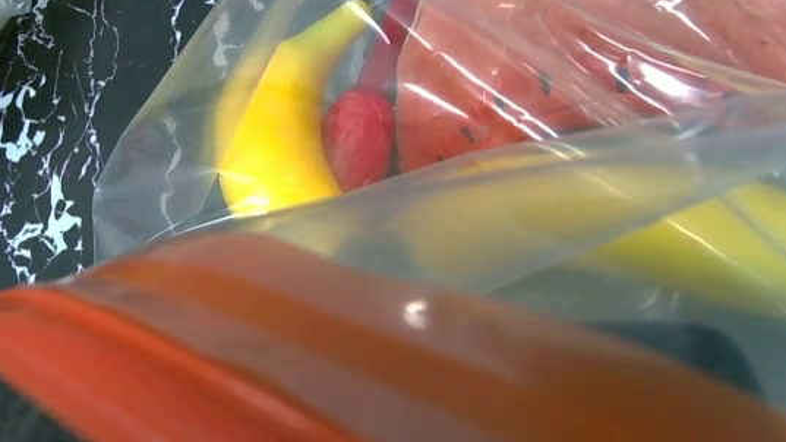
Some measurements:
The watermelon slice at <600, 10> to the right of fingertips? Yep
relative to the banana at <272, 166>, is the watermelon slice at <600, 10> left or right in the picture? Right
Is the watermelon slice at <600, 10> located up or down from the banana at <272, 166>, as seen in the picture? Up
